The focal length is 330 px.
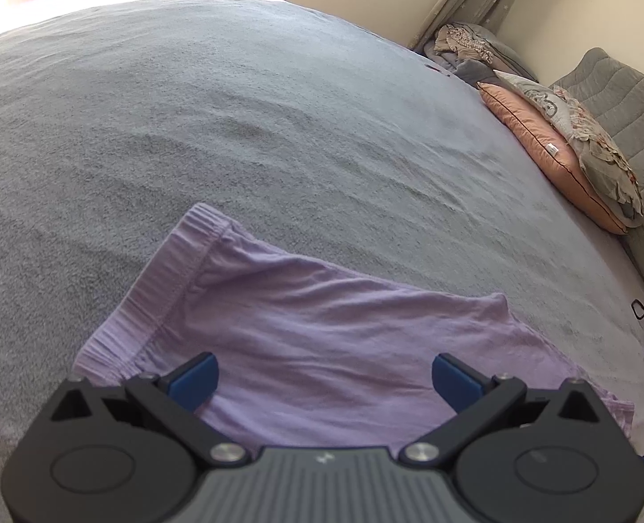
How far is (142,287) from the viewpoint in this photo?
0.144 m

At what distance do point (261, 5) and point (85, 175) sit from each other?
1004 millimetres

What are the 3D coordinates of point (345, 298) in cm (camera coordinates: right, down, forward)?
(1.4, 2.2, 20.0)

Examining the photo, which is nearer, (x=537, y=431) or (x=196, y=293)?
(x=537, y=431)

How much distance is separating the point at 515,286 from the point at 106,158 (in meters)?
0.397

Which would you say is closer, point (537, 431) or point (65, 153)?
point (537, 431)

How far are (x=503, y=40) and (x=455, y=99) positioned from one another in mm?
1759

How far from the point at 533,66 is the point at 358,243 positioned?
2211 mm

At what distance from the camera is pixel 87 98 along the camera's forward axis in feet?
0.786

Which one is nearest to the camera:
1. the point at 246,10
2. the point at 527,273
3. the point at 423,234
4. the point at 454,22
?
the point at 423,234

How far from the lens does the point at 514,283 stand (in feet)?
1.026

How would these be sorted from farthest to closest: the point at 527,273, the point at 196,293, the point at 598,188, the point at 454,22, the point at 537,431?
the point at 454,22 > the point at 598,188 > the point at 527,273 > the point at 196,293 > the point at 537,431

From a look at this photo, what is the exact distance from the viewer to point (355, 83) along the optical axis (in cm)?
51.8

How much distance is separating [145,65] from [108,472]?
0.433 m

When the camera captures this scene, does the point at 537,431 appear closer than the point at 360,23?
Yes

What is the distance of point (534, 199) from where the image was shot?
1.746 feet

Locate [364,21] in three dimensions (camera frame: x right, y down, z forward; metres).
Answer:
(0.287, -1.667, 1.847)

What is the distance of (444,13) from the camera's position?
166.6 centimetres

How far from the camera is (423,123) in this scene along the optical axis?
0.514 m

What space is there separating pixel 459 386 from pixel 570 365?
25.5cm

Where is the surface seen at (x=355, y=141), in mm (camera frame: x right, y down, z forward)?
(38, -135, 356)

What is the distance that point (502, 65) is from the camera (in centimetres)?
139.2

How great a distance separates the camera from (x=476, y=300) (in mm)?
249
